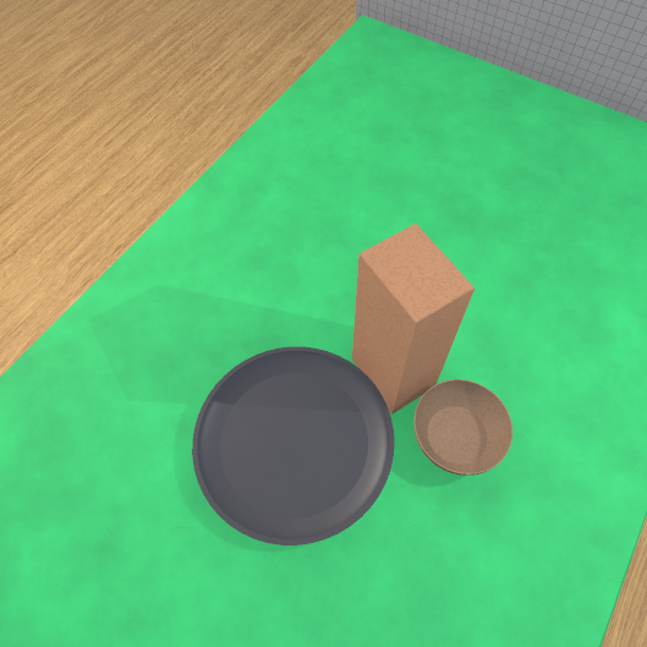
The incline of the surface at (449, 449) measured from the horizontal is 0°.
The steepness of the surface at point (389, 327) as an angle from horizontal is 90°.
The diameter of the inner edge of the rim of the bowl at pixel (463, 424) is 8.5 cm.
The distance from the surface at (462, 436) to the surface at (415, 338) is 16.6 cm.
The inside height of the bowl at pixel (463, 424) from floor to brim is 2.9 cm.
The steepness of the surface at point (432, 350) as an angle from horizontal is 90°.
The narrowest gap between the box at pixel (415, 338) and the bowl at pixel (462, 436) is 0.6 cm.
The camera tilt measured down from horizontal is 62°.
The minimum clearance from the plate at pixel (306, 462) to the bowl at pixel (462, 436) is 2.0 cm.
